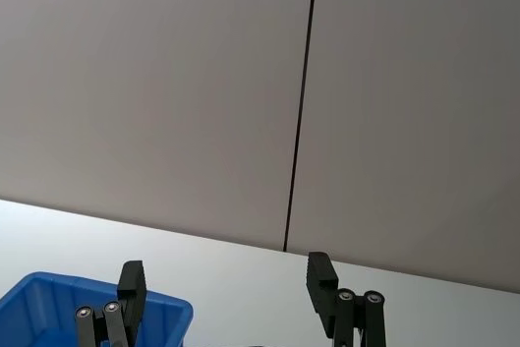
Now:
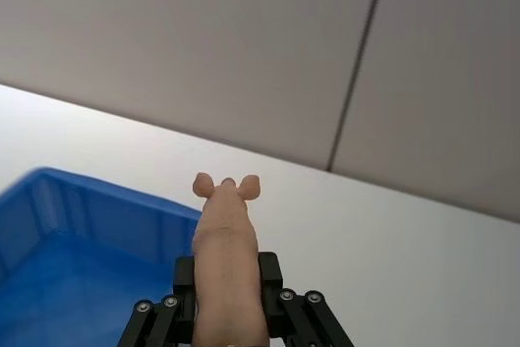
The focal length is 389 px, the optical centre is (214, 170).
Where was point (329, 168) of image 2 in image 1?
[285, 248]
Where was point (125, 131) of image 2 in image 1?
[103, 231]
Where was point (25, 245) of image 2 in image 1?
[19, 346]
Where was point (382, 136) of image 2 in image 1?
[326, 216]
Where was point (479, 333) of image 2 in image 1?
out of view
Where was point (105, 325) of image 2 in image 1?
out of view
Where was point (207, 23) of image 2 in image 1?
[170, 135]
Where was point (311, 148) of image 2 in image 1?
[268, 232]
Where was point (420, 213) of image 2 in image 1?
[366, 280]
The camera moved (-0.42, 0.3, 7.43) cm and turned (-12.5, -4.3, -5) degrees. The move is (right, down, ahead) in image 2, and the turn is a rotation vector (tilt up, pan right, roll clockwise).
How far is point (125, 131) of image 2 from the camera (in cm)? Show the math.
Same point in image 1: (103, 231)
Lens distortion: small
With the camera's turn undone = (103, 231) rotated by (12.5, 4.3, 5) degrees = (134, 137)
Disparity in x = 134 − 125 = 9 px, too small to triangulate
Depth by eye ≈ 53.8 cm
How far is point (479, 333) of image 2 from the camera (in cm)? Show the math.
Same point in image 1: out of view, so can't triangulate
Depth by eye ≈ 32.3 cm
